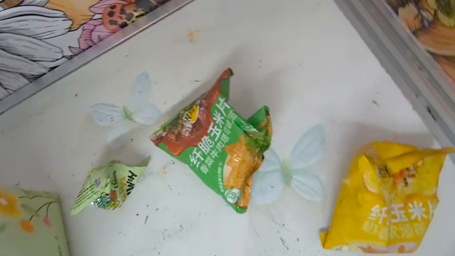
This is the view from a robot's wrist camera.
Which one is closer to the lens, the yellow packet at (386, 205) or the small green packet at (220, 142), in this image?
The yellow packet.
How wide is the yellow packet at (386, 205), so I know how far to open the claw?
9.1 centimeters.
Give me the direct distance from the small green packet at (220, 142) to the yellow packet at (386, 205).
17.4 centimeters.
